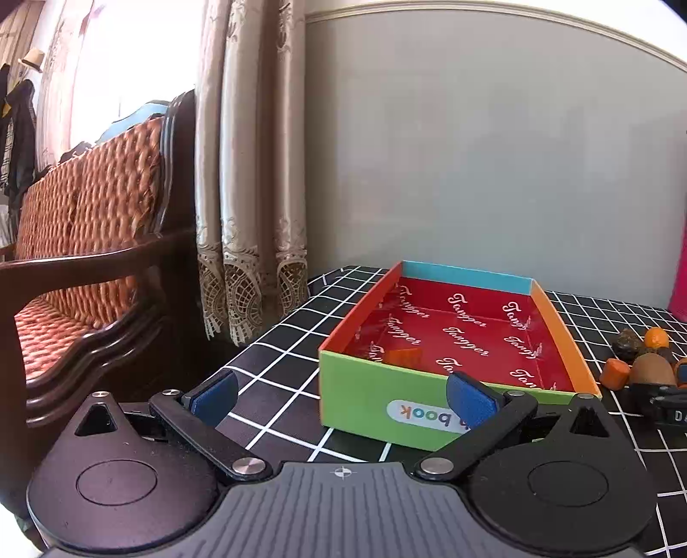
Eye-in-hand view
camera to the spot at x=243, y=222 distance pls
Report lengths in centimetres. Roughly is fine. Answer in JSON. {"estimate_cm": 52}
Estimate the camera's range to the spot at x=282, y=336. Report lengths in centimetres. Roughly is fine. Answer in JSON. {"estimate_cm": 32}
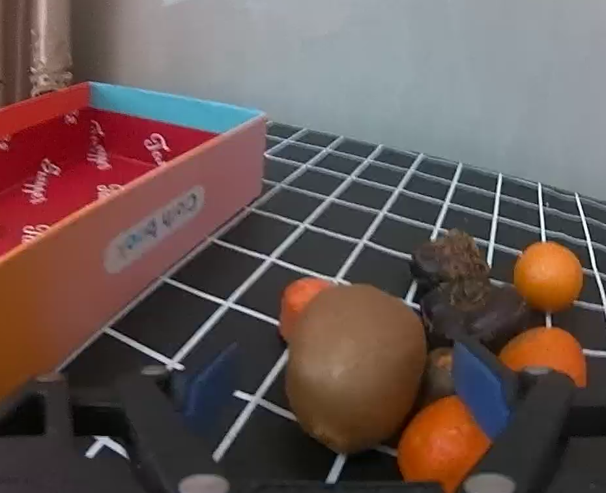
camera to the spot at x=360, y=452 distance pls
Report lengths in centimetres. Roughly is fine. Answer in JSON. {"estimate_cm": 17}
Estimate the camera's range to the spot at x=435, y=203. Report lengths in centimetres. Roughly is fine. Answer in JSON. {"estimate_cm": 36}
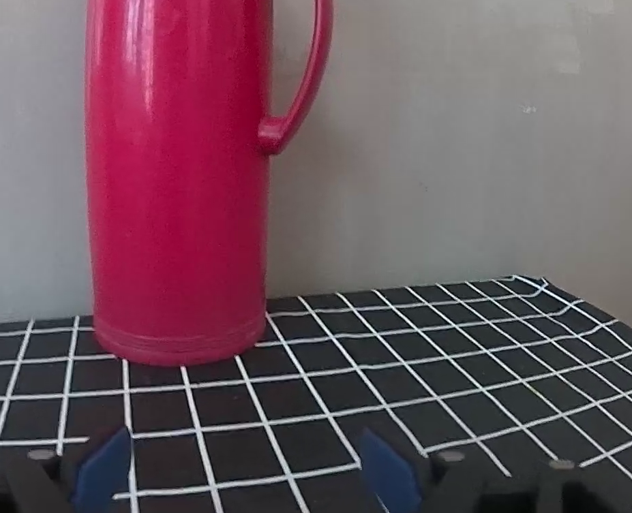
camera to the spot at x=273, y=174 distance pls
Report lengths in centimetres. Roughly is fine. Answer in JSON. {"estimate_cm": 45}
Estimate the camera's range to the spot at x=477, y=259. Report lengths in centimetres. Roughly is fine. Answer in JSON. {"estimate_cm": 57}
